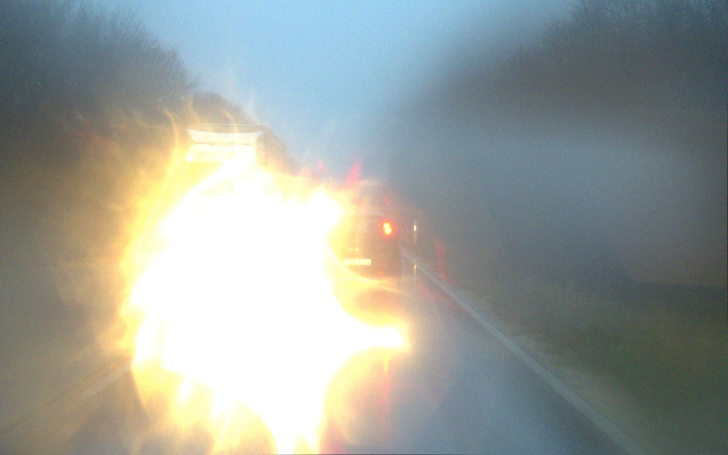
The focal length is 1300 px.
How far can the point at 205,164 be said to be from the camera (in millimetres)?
41108

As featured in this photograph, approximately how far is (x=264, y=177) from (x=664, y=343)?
28.2m

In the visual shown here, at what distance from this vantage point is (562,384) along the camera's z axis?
36.9 ft

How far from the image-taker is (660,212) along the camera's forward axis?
27.5 meters

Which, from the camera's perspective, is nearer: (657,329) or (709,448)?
(709,448)

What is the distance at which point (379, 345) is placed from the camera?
75.6 feet

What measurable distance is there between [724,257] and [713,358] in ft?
46.4

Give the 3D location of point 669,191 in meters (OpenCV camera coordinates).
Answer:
(6.70, -0.68, 28.28)

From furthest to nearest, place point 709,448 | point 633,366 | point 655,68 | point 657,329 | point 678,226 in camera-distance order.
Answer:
point 655,68
point 678,226
point 657,329
point 633,366
point 709,448

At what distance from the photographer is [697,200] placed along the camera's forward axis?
26.8 metres

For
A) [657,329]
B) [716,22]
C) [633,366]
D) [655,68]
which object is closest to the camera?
[633,366]

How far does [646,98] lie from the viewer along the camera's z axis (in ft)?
115

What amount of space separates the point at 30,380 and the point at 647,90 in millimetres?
26201

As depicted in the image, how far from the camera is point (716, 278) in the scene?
27014 mm

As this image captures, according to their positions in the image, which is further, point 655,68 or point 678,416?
point 655,68

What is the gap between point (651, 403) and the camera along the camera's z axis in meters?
10.3

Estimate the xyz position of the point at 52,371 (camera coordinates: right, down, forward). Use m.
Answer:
(-2.72, 1.29, 11.43)

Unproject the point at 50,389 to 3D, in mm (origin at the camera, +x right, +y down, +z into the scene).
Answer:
(-2517, 1342, 10508)

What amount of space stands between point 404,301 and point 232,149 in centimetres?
1892

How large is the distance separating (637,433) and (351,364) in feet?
47.9

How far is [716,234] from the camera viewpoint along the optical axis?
26.9 meters

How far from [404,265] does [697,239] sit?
7.27 metres

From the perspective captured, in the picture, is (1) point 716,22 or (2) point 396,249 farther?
(1) point 716,22
